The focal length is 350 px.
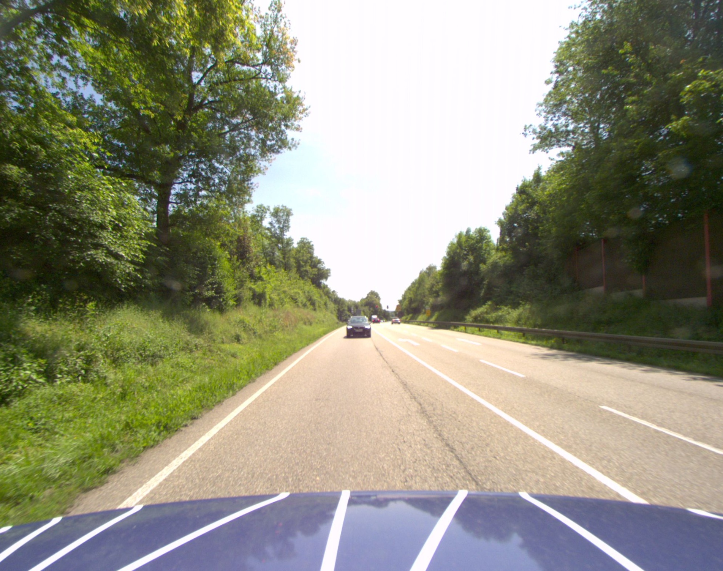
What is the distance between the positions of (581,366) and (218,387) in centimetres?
1004

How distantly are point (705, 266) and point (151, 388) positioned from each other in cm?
1825

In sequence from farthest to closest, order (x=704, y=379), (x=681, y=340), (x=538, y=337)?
1. (x=538, y=337)
2. (x=681, y=340)
3. (x=704, y=379)

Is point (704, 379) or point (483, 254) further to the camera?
point (483, 254)

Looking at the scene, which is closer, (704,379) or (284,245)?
(704,379)

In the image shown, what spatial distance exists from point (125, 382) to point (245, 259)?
74.1ft

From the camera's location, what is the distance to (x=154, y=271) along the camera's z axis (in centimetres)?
1283

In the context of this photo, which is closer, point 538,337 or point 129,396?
point 129,396

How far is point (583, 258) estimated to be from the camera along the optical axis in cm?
2400

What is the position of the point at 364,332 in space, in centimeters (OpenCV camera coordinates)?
(10, 351, 2510)

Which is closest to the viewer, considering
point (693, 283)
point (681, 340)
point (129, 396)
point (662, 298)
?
point (129, 396)

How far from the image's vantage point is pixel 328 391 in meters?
7.32

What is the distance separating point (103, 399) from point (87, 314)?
3051 mm

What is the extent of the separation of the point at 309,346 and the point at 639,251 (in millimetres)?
16208

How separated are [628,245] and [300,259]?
53.5 meters

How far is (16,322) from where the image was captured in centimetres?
621

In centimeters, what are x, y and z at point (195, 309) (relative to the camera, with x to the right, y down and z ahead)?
(-788, 119, 1592)

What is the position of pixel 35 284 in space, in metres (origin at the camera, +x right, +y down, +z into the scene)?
(-7.63, -0.01, 7.77)

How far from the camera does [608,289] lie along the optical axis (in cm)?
2049

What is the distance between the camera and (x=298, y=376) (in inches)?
370

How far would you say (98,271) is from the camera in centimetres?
845

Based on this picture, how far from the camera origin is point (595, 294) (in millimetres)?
20549

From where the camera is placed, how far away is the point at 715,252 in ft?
42.1
